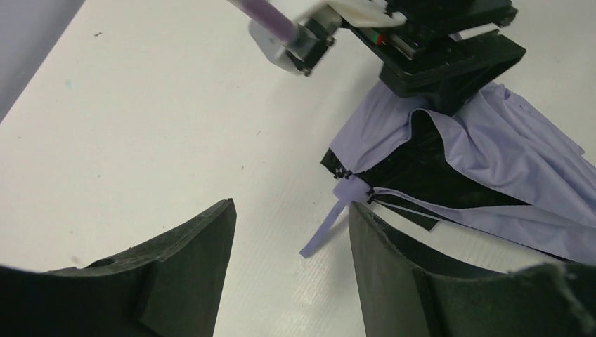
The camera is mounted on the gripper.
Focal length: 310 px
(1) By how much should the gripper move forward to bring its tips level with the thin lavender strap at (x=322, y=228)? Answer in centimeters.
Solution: around 6.0 centimeters
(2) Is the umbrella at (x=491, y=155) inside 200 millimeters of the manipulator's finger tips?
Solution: yes
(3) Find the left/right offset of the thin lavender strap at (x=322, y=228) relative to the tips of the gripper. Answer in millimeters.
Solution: right 24 millimeters
